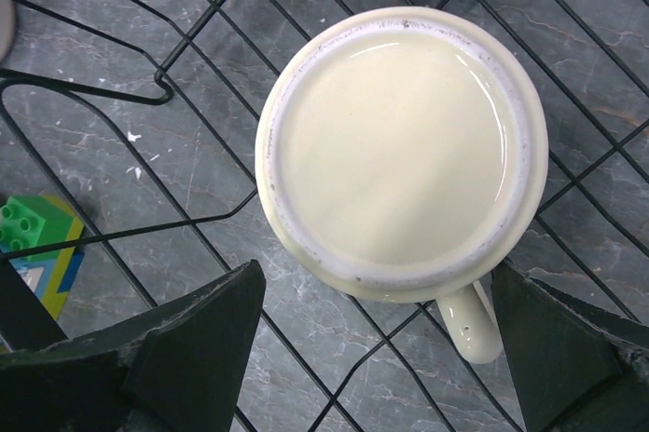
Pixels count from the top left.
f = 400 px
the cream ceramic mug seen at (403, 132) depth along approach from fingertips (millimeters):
29
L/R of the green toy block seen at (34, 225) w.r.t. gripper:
left
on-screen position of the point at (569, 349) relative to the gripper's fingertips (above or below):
below
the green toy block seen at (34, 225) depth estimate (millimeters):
254
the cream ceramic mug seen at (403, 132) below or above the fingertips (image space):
above
